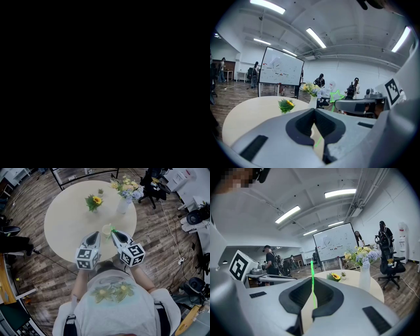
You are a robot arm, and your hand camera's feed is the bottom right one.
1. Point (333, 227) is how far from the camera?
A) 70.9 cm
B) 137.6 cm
B) 137.6 cm
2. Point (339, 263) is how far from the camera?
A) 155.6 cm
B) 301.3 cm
B) 301.3 cm
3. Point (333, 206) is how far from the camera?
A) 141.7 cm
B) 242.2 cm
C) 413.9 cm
B) 242.2 cm
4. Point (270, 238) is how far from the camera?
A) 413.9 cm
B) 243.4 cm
B) 243.4 cm
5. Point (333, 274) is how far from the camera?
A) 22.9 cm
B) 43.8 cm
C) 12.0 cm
B) 43.8 cm
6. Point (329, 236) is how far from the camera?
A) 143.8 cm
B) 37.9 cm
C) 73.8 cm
A) 143.8 cm
